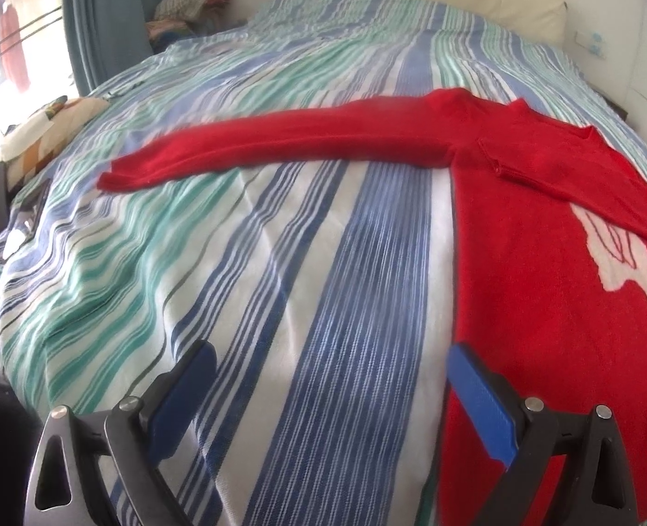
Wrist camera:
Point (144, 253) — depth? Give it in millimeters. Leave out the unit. 160
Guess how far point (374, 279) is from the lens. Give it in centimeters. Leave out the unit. 14.6
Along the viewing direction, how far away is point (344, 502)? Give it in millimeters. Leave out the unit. 81
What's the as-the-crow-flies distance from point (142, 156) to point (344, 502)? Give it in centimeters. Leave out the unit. 32.1
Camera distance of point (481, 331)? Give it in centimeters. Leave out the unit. 12.1
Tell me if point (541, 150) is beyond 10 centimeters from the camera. Yes
